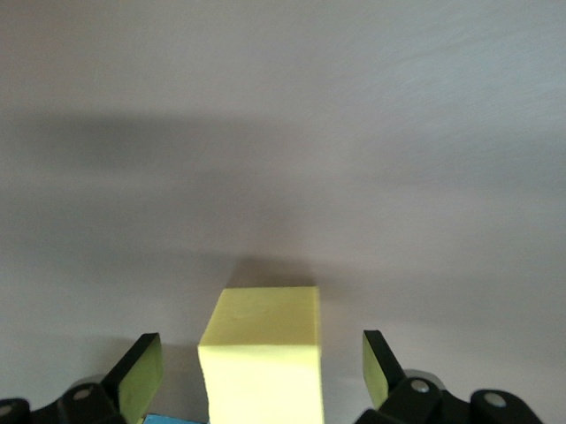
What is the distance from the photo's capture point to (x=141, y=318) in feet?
0.788

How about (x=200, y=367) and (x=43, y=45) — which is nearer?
(x=43, y=45)

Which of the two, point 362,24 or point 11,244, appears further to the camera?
point 11,244

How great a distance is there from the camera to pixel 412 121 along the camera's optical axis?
7.48 inches

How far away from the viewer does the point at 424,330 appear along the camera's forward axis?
0.749ft

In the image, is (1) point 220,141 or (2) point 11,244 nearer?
(1) point 220,141

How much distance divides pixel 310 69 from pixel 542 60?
0.396ft

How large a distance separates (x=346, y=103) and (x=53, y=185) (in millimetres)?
188

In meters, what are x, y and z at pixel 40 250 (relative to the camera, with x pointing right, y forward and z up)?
(-0.166, 0.230, -0.025)

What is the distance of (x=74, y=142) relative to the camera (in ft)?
0.676

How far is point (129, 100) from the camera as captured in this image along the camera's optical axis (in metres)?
0.197

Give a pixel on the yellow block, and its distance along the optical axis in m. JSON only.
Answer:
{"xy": [266, 352], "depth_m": 0.158}

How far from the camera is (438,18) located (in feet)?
0.573

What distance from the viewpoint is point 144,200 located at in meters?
0.214

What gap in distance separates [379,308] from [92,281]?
7.72 inches

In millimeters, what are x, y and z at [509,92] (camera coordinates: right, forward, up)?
(121, 183, 65)

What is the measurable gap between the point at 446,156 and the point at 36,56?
0.788 ft

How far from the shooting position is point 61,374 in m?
0.261
